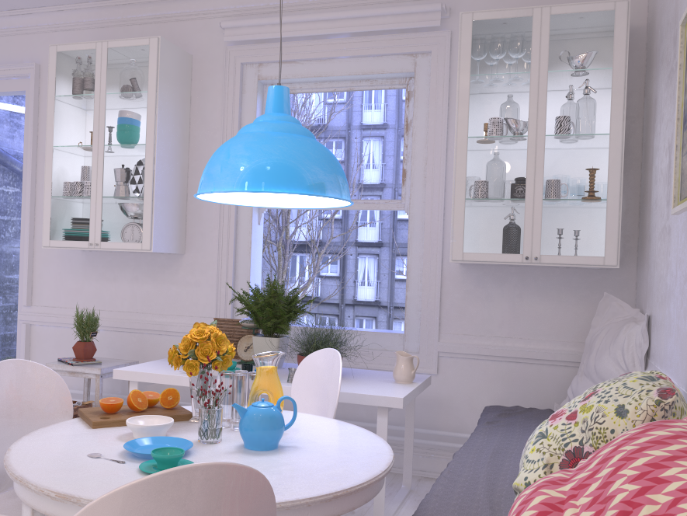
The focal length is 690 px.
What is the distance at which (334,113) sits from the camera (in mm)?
4402

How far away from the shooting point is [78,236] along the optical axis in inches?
169

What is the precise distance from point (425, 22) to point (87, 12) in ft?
7.86

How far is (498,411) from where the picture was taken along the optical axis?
3454mm

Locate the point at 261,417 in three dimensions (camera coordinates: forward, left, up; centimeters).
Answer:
(202, 24, -47)

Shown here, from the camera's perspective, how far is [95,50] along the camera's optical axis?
4.30 m

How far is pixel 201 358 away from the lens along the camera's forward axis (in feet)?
7.43

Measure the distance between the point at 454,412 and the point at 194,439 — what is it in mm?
2190

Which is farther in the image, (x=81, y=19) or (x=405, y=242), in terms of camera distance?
(x=405, y=242)

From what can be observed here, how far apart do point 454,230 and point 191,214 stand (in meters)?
1.82

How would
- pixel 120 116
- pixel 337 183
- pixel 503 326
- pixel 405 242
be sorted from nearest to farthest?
pixel 337 183 → pixel 503 326 → pixel 120 116 → pixel 405 242

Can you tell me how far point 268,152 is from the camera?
2.23 m

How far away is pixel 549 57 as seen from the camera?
3.51 m

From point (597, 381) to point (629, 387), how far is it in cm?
151

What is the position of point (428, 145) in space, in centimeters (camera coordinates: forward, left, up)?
(407, -50, 66)

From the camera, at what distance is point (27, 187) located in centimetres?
489

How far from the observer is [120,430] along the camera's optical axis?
2201 millimetres

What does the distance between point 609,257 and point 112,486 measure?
2613 millimetres

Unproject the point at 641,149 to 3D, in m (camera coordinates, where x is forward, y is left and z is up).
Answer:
(3.74, -1.59, 0.58)

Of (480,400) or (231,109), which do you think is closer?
(480,400)

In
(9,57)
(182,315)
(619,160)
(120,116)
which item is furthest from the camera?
(9,57)

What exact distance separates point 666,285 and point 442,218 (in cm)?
149

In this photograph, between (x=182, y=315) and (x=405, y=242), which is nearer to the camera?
(x=182, y=315)
